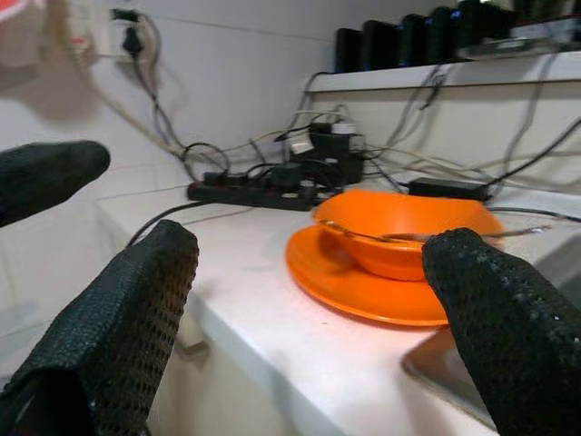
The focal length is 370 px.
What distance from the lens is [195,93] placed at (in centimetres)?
77.8

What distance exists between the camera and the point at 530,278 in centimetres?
7.0

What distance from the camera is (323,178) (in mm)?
734

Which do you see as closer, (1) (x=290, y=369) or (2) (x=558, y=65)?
(1) (x=290, y=369)

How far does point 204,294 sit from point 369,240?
177 millimetres

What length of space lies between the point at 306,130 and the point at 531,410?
769 millimetres

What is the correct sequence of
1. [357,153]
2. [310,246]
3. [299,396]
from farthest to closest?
[357,153] > [310,246] > [299,396]

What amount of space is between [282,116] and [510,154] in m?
0.52

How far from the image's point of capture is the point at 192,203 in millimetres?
677

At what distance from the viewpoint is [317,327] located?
307 millimetres

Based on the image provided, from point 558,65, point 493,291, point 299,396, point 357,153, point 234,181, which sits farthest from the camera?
point 357,153

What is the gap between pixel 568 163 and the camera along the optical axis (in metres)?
0.55

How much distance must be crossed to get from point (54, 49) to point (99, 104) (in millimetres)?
106

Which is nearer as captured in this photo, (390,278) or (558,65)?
(390,278)

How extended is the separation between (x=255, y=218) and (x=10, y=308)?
49.3cm

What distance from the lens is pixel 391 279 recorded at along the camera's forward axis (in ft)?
1.19

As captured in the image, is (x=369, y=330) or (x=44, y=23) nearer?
(x=369, y=330)

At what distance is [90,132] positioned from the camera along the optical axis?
0.68m

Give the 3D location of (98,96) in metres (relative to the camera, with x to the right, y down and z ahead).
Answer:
(-0.352, -0.214, 0.670)

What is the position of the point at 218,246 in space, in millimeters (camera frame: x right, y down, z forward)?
(-94, 45, 482)

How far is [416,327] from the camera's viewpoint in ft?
0.97

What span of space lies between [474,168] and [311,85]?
472 millimetres

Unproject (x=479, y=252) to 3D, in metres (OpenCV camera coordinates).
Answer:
(0.042, 0.009, 0.080)
